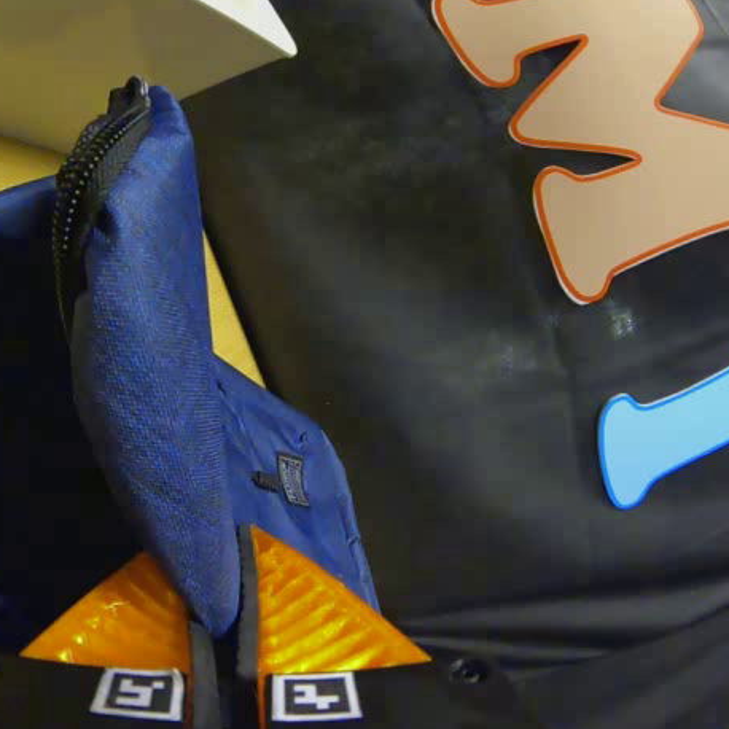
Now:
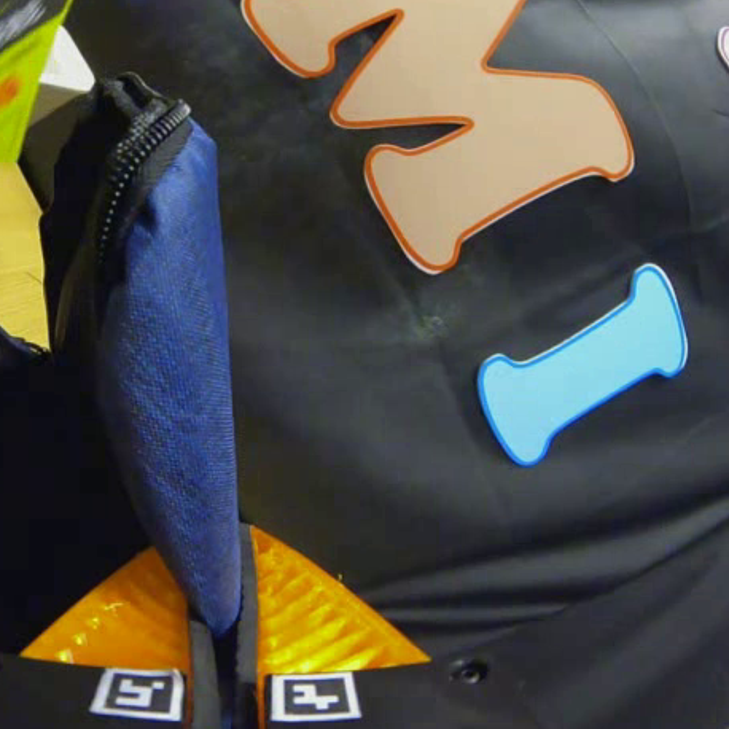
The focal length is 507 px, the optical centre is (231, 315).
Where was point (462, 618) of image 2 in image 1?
[524, 654]
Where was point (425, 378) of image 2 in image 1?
[552, 408]
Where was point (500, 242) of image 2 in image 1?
[645, 282]
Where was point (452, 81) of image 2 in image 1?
[627, 114]
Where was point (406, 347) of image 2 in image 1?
[540, 375]
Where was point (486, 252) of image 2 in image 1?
[631, 290]
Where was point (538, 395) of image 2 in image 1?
[650, 440]
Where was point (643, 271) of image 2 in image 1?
out of view
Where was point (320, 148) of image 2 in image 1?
[492, 160]
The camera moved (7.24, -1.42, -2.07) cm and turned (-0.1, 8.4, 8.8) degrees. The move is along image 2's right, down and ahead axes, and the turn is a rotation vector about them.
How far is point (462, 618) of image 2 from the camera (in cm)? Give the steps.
Same point in image 1: (524, 654)
Lens distortion: too large to triangulate
Depth by eye ≈ 58.7 cm
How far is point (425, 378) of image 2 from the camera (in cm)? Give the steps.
Same point in image 1: (552, 408)
Lens distortion: too large to triangulate
Depth by eye ≈ 51.2 cm
